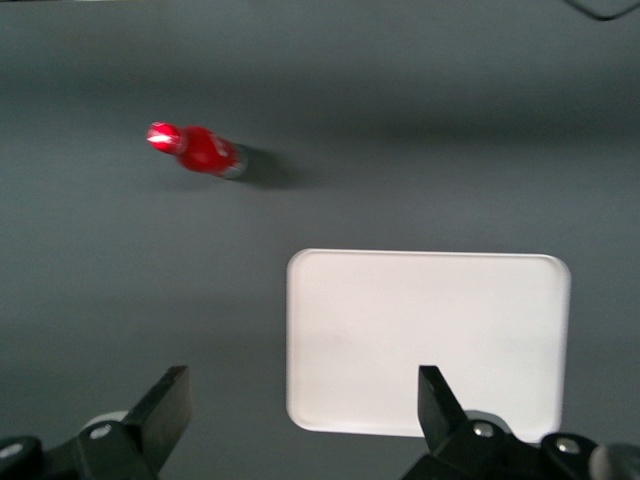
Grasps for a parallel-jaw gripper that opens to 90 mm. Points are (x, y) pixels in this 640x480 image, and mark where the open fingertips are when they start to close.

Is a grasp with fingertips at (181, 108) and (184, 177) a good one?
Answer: Yes

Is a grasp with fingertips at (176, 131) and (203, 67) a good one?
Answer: No

